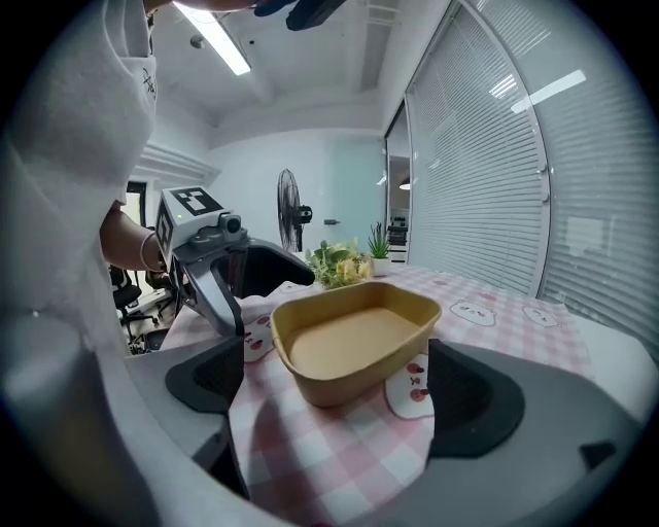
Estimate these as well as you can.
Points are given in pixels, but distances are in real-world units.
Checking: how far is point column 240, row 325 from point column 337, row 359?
9.6 cm
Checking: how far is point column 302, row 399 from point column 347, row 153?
255.2 cm
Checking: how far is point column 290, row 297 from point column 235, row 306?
17.2 cm
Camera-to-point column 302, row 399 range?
10.0 cm
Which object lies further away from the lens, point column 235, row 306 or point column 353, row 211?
point column 353, row 211
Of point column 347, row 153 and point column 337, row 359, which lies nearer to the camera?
point column 337, row 359
